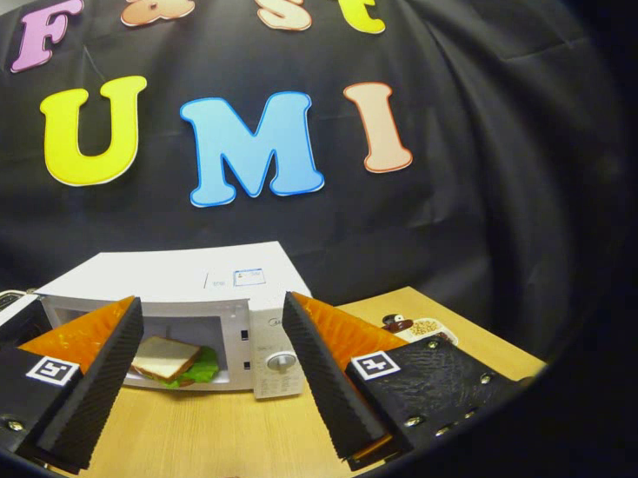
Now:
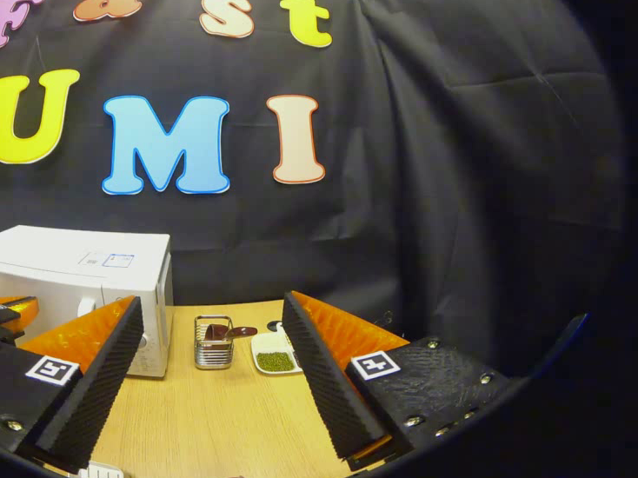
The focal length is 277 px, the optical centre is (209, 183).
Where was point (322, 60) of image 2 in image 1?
[382, 45]
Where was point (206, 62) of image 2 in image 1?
[275, 57]
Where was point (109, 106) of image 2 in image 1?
[185, 111]
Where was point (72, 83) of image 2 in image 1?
[140, 91]
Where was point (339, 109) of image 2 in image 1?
[410, 93]
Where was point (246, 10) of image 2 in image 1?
[299, 3]
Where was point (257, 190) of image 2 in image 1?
[350, 184]
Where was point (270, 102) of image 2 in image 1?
[347, 92]
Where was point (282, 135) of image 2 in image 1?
[365, 124]
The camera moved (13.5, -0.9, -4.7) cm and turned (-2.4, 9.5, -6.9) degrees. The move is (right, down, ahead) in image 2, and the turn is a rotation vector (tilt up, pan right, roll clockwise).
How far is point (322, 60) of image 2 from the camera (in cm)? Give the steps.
In image 1: (382, 45)
Lens distortion: too large to triangulate
Depth by eye ≈ 82.2 cm
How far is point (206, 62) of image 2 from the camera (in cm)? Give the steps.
In image 1: (275, 57)
Lens distortion: too large to triangulate
Depth by eye ≈ 76.5 cm
